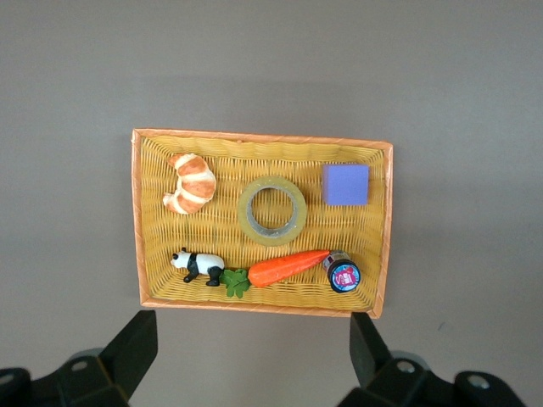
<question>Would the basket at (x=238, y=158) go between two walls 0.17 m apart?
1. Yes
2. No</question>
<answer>2. No</answer>
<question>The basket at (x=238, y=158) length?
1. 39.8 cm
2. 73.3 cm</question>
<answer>1. 39.8 cm</answer>
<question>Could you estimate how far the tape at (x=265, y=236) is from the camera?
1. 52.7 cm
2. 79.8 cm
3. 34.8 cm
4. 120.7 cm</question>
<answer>1. 52.7 cm</answer>
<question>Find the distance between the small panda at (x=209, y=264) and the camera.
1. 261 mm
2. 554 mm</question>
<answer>2. 554 mm</answer>
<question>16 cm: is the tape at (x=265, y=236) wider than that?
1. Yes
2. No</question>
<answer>2. No</answer>
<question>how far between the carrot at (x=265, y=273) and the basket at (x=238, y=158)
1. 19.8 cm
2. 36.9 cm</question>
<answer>1. 19.8 cm</answer>
